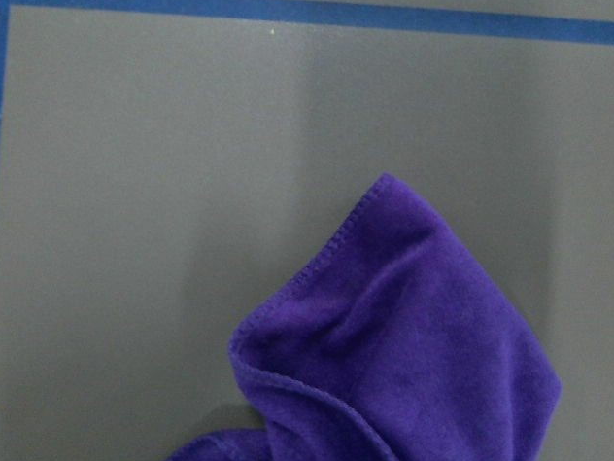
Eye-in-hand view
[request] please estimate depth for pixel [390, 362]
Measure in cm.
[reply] It's about 17.5 cm away.
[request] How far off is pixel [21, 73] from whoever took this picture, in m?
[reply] 0.197 m from the camera.
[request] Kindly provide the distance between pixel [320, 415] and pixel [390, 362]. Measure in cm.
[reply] Roughly 3.3 cm.
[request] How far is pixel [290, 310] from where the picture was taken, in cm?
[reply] 18.5 cm.
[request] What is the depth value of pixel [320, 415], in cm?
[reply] Somewhere near 17.0 cm.
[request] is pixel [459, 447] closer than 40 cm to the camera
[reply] Yep.
